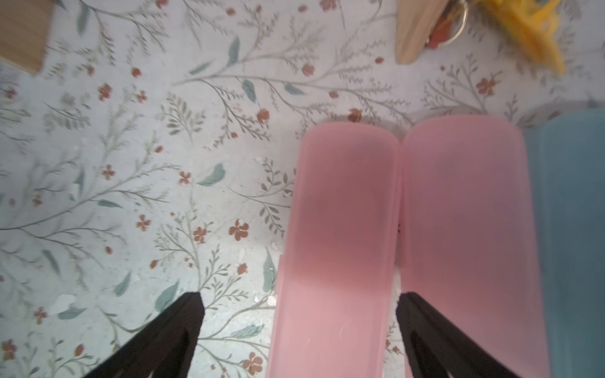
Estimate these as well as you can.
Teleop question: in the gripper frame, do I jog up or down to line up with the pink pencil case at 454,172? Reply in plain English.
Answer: In the tool frame, the vertical direction toward the pink pencil case at 454,172 is up.
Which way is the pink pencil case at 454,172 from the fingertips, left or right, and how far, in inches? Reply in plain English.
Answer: Measured left/right from the fingertips, the pink pencil case at 454,172 sits 4.3 in right.
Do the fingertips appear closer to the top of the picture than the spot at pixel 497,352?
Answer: Yes.
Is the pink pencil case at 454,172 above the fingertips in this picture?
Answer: Yes.
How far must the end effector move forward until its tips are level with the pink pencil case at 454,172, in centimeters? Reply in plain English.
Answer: In the gripper's forward direction, the gap from the tips to the pink pencil case at 454,172 measures 7.8 cm.
